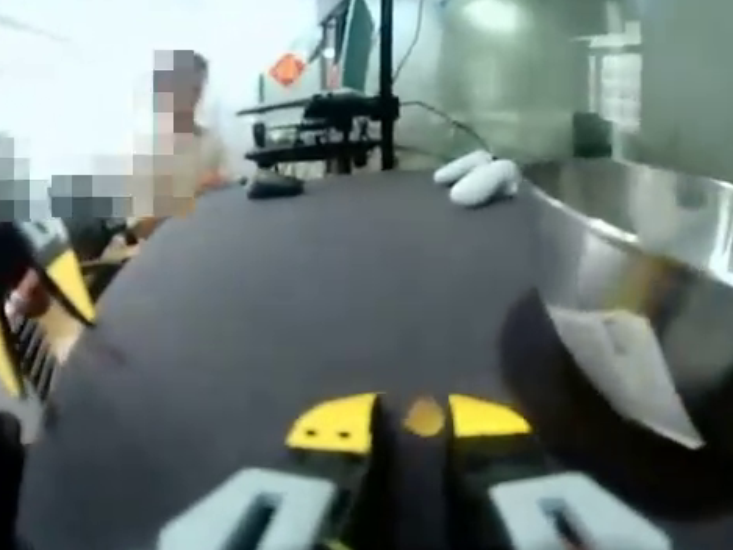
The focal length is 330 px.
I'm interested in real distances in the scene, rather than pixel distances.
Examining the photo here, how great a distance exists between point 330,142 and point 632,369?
1.730m

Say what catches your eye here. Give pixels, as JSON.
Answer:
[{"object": "stainless steel bowl", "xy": [711, 291]}]

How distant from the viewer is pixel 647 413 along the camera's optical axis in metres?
0.057

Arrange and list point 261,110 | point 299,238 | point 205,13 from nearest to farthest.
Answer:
point 299,238, point 261,110, point 205,13

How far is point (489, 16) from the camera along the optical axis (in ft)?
2.042

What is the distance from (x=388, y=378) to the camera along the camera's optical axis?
14.6 centimetres

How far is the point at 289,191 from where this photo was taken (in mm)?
498

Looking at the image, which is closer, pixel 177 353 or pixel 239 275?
pixel 177 353

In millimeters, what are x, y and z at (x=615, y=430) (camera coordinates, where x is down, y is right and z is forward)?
(68, 98, 95)

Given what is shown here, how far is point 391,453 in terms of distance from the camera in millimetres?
109

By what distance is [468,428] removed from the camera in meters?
0.086

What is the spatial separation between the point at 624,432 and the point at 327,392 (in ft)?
0.426

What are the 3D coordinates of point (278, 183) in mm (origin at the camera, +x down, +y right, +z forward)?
(-142, -142, 497)

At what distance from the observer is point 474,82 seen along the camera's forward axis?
78.3cm

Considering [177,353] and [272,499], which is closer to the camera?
[272,499]

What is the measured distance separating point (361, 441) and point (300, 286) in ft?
0.536

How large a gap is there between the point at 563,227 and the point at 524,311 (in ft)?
0.415

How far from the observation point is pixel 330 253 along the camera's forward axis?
0.279 meters
